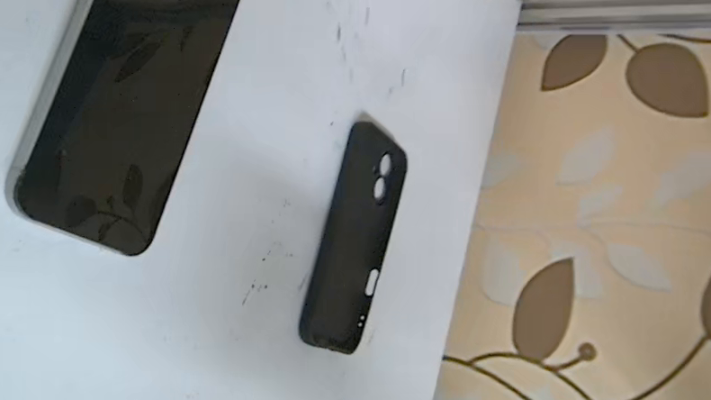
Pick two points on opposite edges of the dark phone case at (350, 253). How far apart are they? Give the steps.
Real span ≈ 15.0 cm
Opposite edges: (326, 347), (383, 132)
Span in pixels = sqrt((383 - 326)^2 + (347 - 132)^2) = 222 px
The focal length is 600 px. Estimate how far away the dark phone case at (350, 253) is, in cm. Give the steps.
Distance from the camera = focal length * real span / span in pixels = 600 * 15.0 / 222 = 40.5 cm
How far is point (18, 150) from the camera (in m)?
0.226
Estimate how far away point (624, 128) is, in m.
0.665
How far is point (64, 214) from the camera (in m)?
0.238
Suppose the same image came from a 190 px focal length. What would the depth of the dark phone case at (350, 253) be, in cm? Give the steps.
Distance from the camera = focal length * real span / span in pixels = 190 * 15.0 / 222 = 12.8 cm
